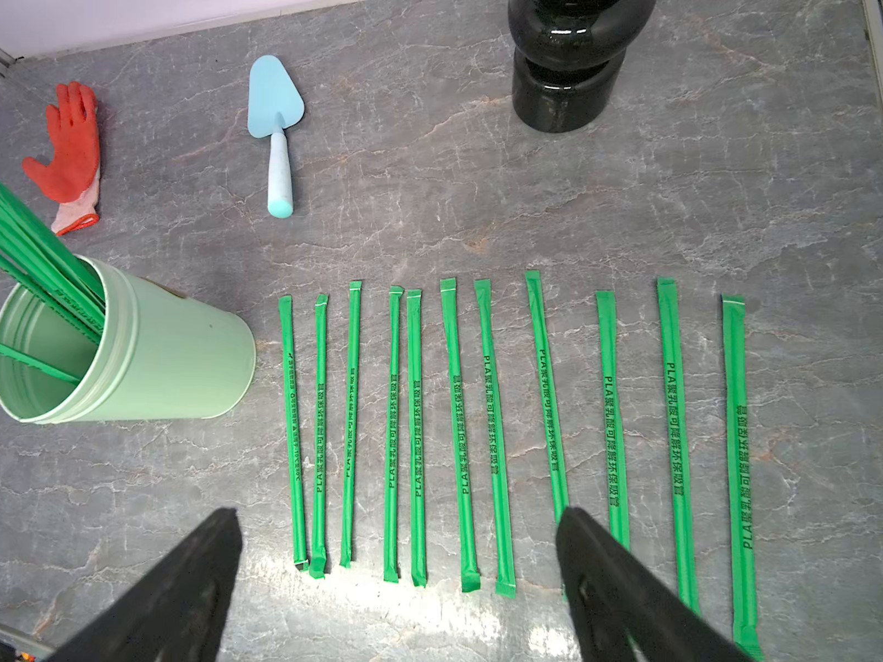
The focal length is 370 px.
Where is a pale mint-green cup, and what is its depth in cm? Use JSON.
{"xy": [173, 359], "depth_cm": 29.4}
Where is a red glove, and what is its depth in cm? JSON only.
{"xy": [66, 177], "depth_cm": 50.3}
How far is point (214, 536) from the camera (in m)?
0.088
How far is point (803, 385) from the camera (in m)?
0.267
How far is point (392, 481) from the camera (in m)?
0.318
